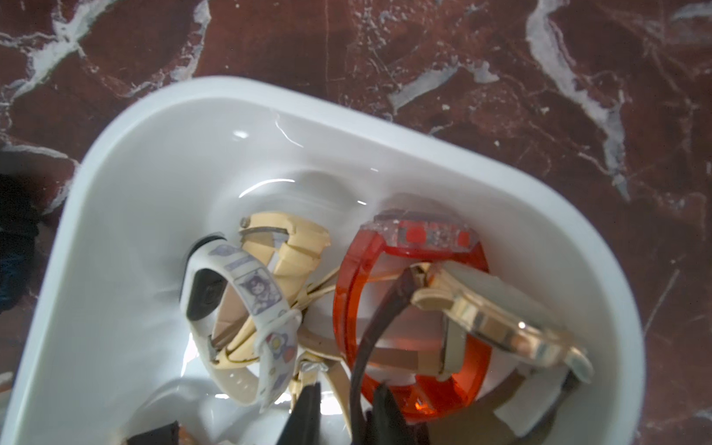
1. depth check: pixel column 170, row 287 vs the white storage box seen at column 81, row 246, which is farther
Pixel column 170, row 287 is farther.
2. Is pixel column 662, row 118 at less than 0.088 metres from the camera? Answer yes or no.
No
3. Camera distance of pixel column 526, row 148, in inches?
It's roughly 5.4 inches from the lens.
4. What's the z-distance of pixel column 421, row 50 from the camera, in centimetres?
Somewhere near 14.3 centimetres.
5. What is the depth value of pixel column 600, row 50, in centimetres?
Looks like 13.6 centimetres.
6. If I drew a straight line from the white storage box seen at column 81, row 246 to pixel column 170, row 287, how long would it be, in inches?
My estimate is 1.8 inches.
